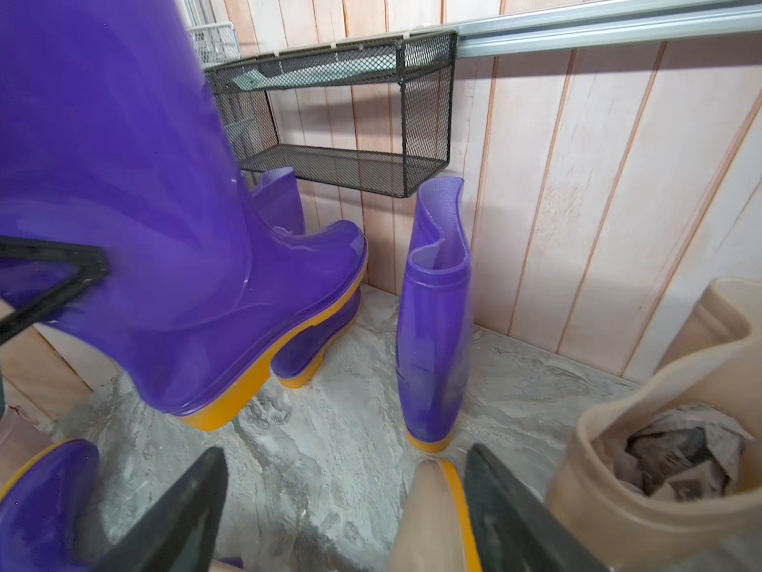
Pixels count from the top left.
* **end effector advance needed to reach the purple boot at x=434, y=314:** 5.7 inches.
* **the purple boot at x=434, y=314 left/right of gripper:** Right.
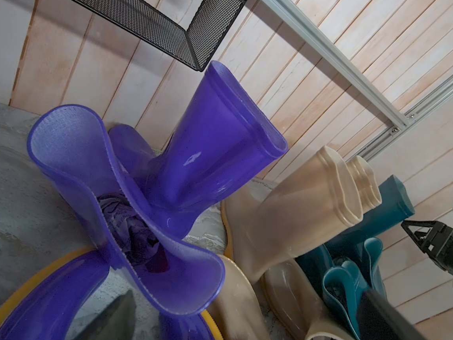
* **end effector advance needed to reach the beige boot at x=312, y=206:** 10.0 inches.
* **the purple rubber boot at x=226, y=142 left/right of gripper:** Left.
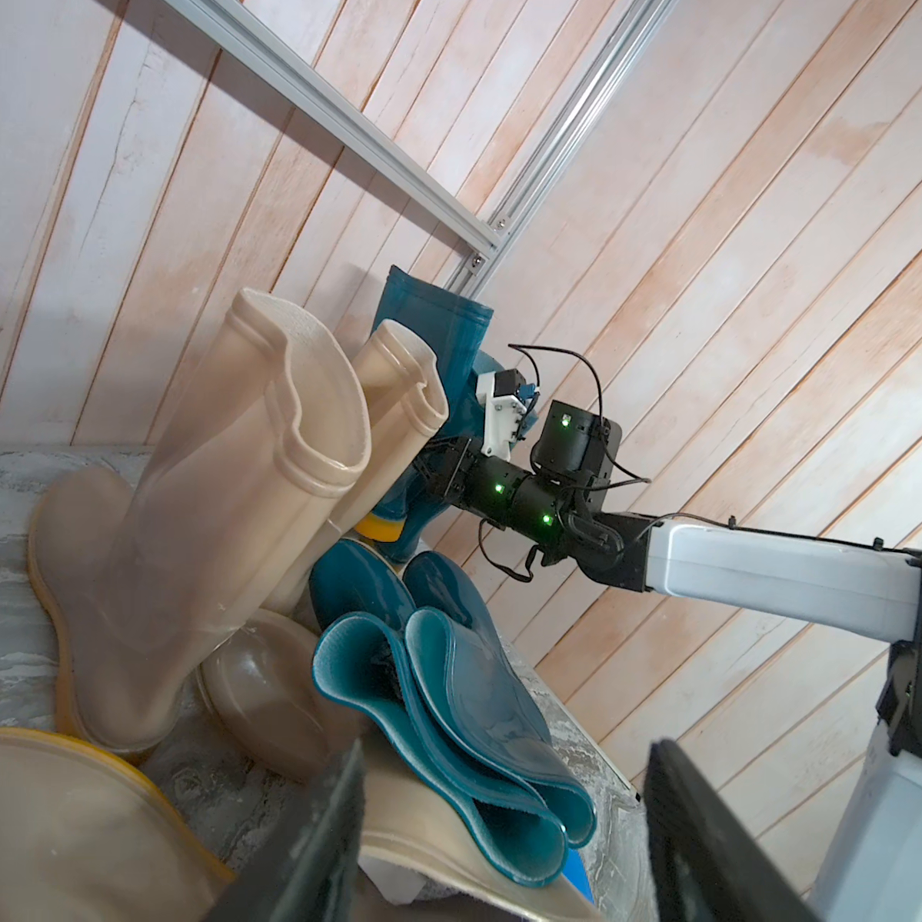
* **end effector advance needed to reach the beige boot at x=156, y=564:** 6.7 inches.
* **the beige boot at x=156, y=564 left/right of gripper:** Left.
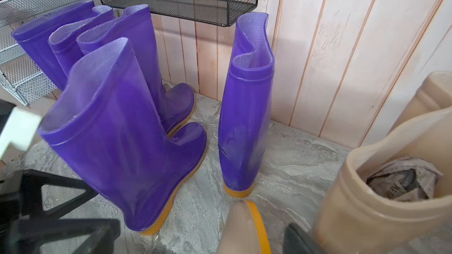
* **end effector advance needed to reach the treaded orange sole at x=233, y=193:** 9.1 inches.
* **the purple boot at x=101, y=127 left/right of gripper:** Left.
